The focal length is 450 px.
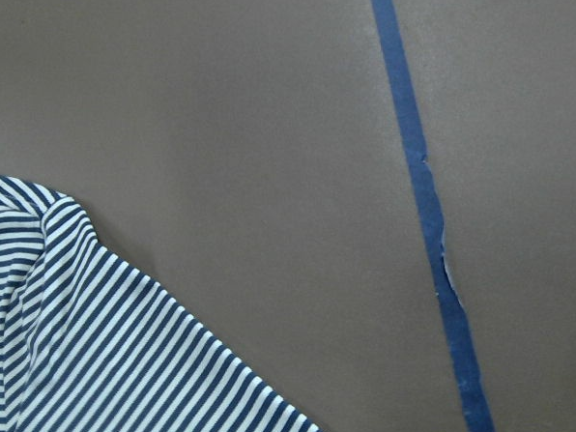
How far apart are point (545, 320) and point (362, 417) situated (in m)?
0.08

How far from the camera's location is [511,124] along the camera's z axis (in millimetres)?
197

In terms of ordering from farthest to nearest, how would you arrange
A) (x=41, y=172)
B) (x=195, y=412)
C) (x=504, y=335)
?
(x=41, y=172) > (x=195, y=412) > (x=504, y=335)

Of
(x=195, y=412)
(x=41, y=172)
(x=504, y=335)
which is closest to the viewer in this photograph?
(x=504, y=335)

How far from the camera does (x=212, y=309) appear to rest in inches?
8.39

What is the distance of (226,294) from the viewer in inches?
8.39

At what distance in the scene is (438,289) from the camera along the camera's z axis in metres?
0.19

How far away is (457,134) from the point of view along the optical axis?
0.662 ft

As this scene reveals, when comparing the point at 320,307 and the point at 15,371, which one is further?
the point at 15,371

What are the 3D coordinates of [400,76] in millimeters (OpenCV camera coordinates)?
(54, -67, 214)

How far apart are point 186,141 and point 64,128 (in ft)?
0.26

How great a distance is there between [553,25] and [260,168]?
0.492 ft

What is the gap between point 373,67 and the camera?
0.22m

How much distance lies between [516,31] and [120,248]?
220 millimetres

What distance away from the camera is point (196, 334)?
0.21 m

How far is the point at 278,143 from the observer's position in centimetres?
22.3

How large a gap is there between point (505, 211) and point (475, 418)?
86 mm

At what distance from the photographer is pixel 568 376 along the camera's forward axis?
6.75 inches

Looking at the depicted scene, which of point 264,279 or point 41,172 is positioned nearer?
point 264,279

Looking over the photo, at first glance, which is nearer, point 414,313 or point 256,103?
point 414,313

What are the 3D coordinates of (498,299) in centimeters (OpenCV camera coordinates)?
(8.7, 3.4, 18.3)

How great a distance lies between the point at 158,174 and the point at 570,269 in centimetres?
19.7

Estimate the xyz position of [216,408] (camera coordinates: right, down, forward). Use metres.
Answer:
(-0.032, 0.086, 0.200)
